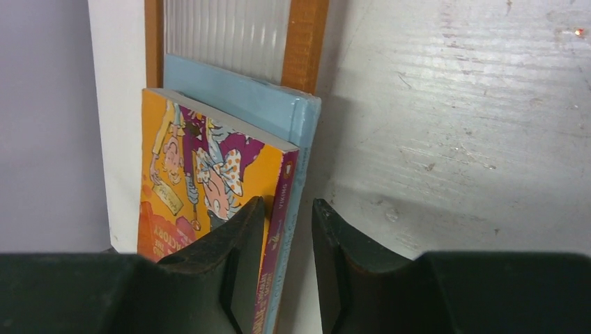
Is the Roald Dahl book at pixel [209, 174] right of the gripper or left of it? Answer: left
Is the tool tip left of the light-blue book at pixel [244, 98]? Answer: nope
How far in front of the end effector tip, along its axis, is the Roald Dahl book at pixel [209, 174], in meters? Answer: 0.029 meters
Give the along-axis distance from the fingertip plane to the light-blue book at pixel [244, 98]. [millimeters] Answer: 55 millimeters
